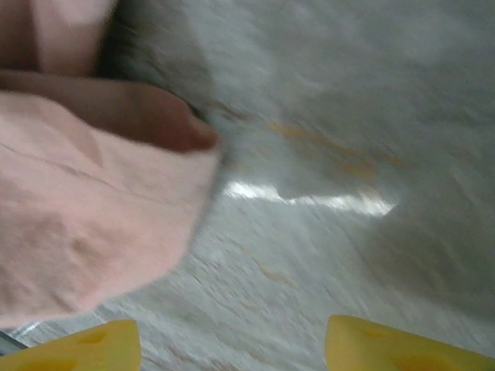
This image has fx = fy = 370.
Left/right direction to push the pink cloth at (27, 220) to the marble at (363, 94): right.
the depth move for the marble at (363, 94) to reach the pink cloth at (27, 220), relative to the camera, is farther
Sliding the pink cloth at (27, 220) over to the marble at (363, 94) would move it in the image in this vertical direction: up.
